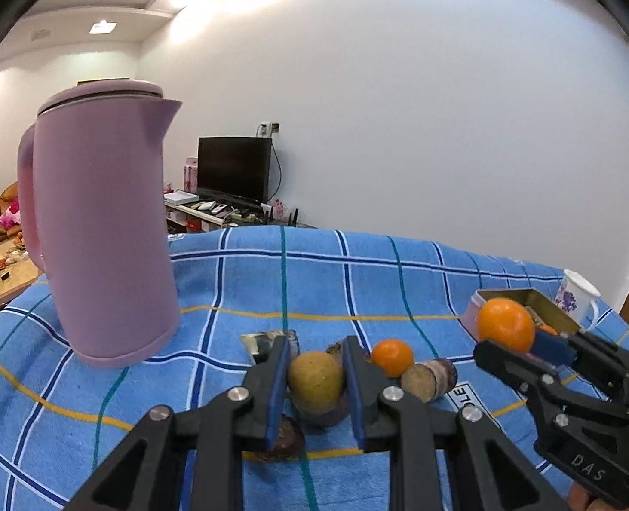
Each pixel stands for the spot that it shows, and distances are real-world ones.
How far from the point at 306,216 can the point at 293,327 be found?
1476 millimetres

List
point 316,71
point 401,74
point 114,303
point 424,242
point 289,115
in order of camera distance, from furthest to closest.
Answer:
1. point 289,115
2. point 316,71
3. point 401,74
4. point 424,242
5. point 114,303

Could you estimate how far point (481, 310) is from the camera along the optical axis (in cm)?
13.0

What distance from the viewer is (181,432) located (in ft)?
0.190

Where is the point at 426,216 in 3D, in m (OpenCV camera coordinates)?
(0.590, -0.215, 1.294)

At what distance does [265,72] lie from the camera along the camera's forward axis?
1559mm

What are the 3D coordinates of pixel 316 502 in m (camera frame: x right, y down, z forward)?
(0.001, 0.145, 0.104)

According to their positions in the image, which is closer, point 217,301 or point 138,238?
point 138,238

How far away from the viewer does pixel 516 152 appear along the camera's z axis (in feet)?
3.075

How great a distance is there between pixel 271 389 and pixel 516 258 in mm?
1438

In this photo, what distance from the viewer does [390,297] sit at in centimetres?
32.2

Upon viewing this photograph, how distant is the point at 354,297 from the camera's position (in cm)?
31.2

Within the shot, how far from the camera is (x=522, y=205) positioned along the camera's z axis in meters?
0.988

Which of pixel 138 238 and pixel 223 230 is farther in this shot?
pixel 223 230

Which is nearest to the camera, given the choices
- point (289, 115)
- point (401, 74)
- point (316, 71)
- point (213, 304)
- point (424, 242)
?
point (213, 304)

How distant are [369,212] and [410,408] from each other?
1459mm

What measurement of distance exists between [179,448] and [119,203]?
164mm

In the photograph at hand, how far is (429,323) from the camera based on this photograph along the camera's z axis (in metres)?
0.298

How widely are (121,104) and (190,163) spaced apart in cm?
227.2

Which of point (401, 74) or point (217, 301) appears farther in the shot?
point (401, 74)

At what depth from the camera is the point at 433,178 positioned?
1.225 m

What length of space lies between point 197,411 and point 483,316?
14.8 centimetres

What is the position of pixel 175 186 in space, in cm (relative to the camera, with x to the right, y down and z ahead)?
(-147.3, -76.2, 245.9)
